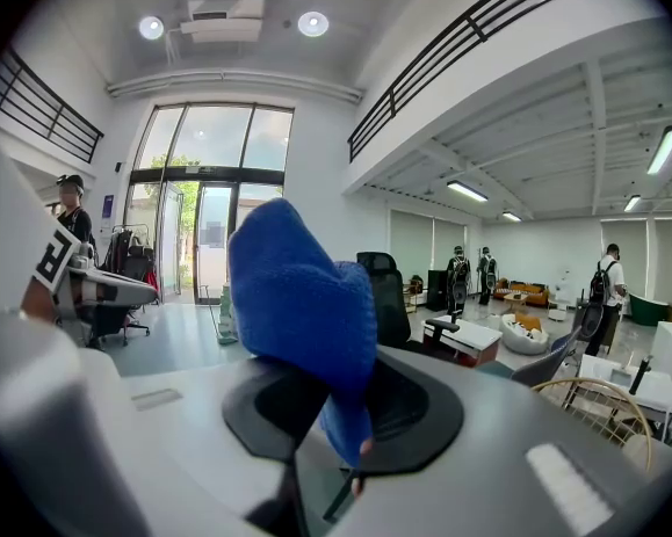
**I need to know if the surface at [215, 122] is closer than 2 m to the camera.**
no

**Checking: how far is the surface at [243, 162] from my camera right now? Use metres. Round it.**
2.8 m

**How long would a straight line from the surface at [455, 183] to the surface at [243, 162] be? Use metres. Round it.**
3.8 m

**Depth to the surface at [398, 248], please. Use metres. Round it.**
3.8 m

